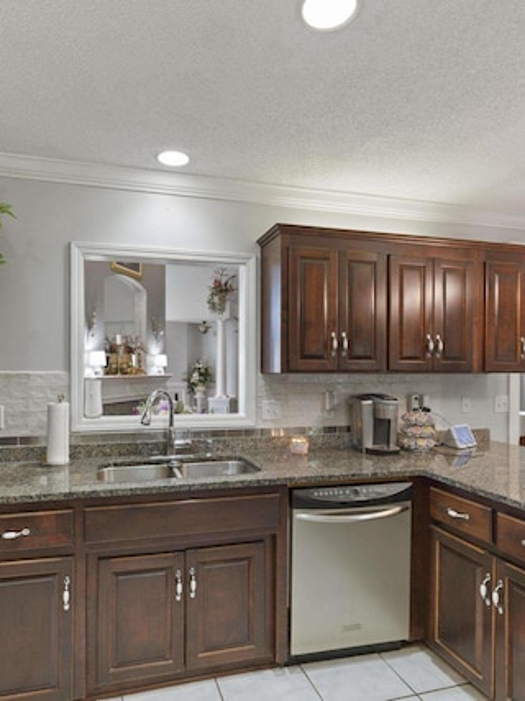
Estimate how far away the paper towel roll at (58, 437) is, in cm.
245.1
